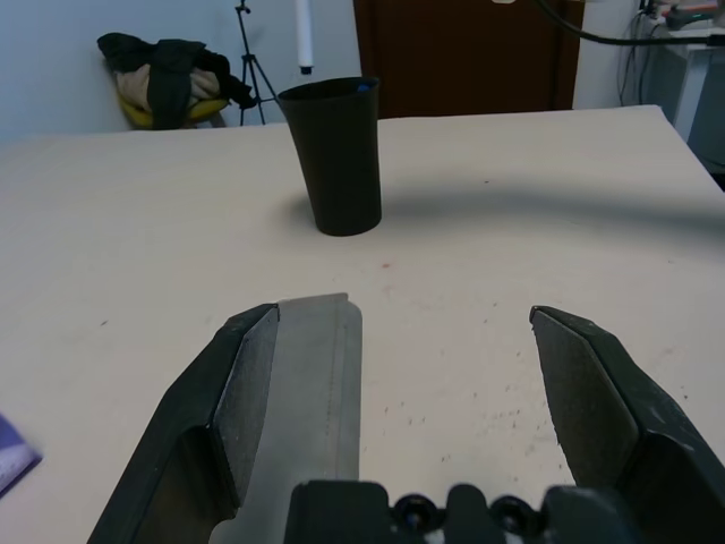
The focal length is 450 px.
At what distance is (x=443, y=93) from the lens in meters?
1.98

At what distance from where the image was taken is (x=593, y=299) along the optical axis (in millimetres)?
269

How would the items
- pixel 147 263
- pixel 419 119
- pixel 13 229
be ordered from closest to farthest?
pixel 147 263 → pixel 13 229 → pixel 419 119

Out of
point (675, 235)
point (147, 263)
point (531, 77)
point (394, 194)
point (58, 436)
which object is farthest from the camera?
point (531, 77)

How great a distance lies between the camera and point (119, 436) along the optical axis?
0.751ft

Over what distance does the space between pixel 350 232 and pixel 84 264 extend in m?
0.25

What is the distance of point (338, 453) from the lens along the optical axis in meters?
0.18

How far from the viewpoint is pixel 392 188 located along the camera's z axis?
1.486 feet

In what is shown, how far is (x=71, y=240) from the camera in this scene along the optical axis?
1.492 ft

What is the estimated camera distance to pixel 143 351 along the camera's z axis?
28.5 centimetres

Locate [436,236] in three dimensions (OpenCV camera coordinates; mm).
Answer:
(58, -31, 360)

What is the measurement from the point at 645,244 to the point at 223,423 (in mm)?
324

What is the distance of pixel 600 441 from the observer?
0.276 feet

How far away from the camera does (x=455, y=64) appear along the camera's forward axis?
6.208 feet

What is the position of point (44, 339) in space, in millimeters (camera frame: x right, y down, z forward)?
(-228, 46, 311)

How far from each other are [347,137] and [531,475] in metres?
0.25

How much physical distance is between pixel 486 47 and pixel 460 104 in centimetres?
25.2

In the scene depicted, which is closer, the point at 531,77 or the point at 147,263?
the point at 147,263

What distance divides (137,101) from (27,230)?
1.21 m

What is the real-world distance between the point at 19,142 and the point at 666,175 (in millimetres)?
1192

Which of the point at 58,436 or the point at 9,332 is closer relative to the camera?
the point at 58,436

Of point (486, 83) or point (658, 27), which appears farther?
point (486, 83)

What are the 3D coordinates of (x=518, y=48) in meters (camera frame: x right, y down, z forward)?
(0.622, -0.922, 1.800)
